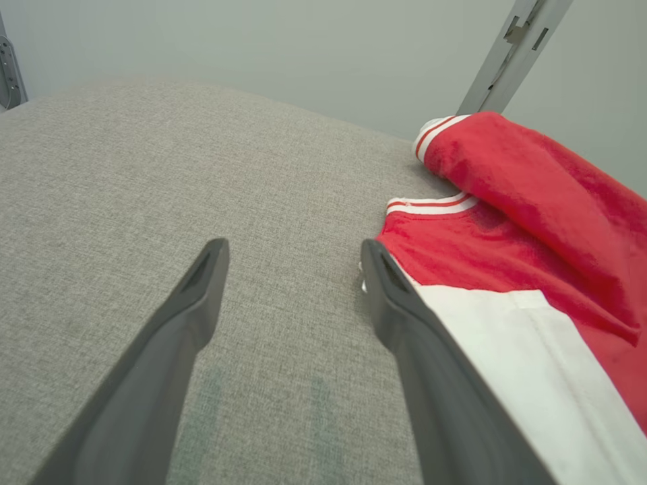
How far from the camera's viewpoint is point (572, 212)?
24.6 centimetres

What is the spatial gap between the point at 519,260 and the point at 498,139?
11.7cm

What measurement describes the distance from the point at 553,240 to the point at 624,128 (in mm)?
602

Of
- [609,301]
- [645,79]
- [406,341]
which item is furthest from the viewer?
[645,79]

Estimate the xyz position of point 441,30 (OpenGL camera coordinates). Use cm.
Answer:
(20.0, 36.0, -55.9)

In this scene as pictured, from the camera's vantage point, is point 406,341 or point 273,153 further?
point 273,153

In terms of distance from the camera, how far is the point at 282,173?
25.7 cm

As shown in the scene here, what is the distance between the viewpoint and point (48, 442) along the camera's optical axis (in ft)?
0.358

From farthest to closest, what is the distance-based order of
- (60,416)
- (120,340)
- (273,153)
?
(273,153) → (120,340) → (60,416)

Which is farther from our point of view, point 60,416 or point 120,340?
point 120,340

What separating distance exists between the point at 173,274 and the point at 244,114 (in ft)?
0.711

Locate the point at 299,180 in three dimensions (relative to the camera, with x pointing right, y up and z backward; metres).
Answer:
(-0.018, 0.048, -0.254)

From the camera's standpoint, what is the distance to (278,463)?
0.128m

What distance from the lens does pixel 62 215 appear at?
17.5 cm

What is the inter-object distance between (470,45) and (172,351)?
680mm

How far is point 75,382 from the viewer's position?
0.404 feet

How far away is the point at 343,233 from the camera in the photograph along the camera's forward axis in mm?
224

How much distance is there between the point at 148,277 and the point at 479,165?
25.1 centimetres

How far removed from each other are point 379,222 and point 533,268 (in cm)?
9.9

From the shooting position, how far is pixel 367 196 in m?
0.263

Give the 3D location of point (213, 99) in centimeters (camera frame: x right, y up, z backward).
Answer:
(-11.6, 15.4, -33.4)

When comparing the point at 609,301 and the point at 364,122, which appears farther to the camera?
the point at 364,122

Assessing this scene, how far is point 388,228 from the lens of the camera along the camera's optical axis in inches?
9.03
